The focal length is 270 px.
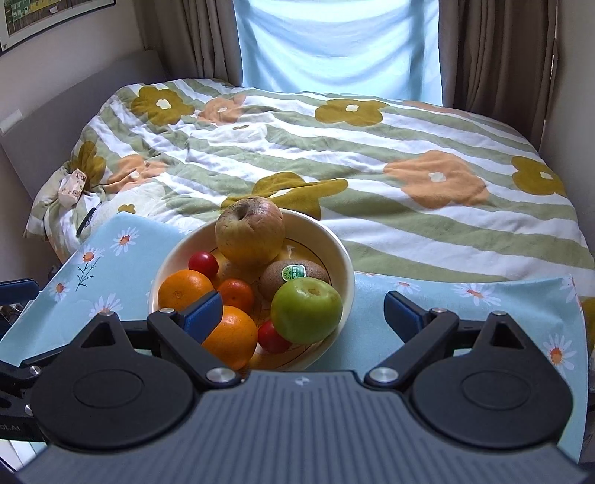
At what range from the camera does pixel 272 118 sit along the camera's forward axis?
976 mm

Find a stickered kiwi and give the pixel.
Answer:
[275, 280]

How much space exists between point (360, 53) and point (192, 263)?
53.91 inches

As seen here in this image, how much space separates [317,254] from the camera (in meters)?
0.289

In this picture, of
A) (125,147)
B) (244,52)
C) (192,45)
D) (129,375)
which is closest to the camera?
(129,375)

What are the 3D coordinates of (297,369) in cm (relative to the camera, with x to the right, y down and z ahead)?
(-0.2, 10.3, 18.5)

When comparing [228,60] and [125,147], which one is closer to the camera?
[125,147]

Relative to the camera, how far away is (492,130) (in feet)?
2.771

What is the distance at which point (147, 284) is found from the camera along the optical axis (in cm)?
29.8

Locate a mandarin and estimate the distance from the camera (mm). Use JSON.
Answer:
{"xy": [234, 295], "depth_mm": 237}

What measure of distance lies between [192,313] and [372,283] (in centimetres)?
20.9

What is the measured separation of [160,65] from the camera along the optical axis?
134.3cm

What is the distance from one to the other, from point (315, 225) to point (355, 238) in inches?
11.00

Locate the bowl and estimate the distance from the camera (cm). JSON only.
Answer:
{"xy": [344, 256], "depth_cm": 25.3}

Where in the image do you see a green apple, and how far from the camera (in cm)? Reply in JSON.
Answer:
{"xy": [306, 310], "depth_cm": 18.5}

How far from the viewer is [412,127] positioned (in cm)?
84.6

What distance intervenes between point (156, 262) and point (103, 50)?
5.067 feet

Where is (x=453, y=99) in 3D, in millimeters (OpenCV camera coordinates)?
(737, -621, 1086)

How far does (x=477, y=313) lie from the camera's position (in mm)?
225

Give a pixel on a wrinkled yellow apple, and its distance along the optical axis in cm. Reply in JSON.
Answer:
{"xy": [250, 231], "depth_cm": 25.0}

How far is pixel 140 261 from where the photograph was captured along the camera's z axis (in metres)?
0.325

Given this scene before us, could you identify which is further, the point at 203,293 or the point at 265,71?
the point at 265,71
